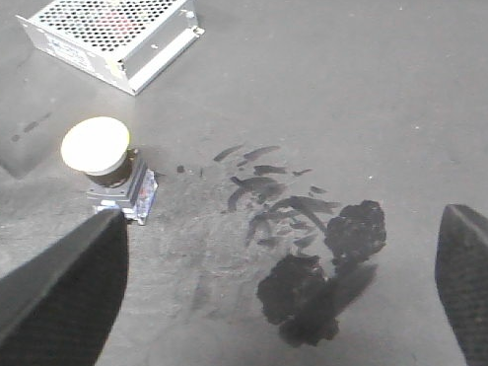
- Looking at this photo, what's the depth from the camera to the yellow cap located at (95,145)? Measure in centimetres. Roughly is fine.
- 30 centimetres
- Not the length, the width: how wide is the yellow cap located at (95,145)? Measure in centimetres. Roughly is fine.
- 4 centimetres
